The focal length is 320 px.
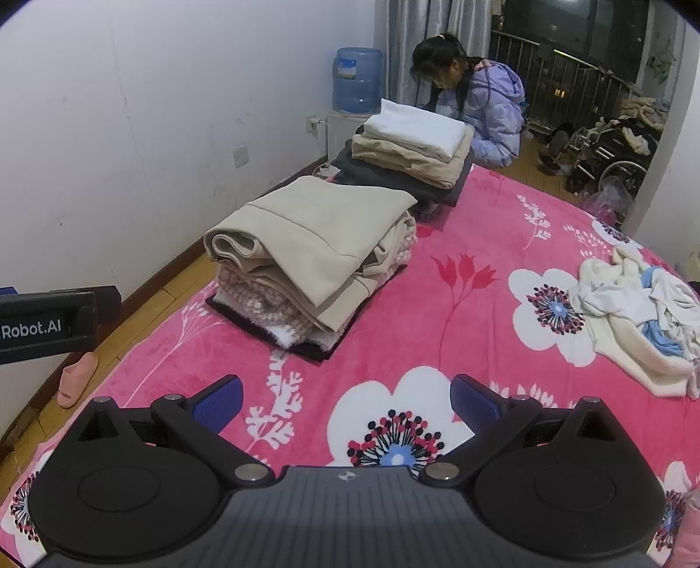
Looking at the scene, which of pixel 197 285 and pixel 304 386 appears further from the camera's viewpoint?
pixel 197 285

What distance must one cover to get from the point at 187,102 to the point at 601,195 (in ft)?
7.019

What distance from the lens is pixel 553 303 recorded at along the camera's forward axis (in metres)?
0.529

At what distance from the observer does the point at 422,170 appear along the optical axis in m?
0.572

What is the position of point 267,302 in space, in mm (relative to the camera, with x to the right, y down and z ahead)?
(-108, 1, 429)

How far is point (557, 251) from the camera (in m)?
0.629

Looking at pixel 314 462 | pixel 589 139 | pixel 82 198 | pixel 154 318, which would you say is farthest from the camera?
pixel 589 139

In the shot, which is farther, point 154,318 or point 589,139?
point 589,139

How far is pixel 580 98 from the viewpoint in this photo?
199.9 cm

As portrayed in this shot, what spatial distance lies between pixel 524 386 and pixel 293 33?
1541 millimetres

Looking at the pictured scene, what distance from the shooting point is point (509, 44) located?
2.045 meters

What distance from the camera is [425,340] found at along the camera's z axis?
18.54 inches

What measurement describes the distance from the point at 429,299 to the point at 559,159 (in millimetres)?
2200

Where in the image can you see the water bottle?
(357, 79)

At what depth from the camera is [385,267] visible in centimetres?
44.9

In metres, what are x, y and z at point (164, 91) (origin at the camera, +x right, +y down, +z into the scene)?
(-0.604, -0.693, 0.786)

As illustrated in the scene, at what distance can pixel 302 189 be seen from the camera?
0.528m

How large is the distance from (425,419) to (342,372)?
12.8cm
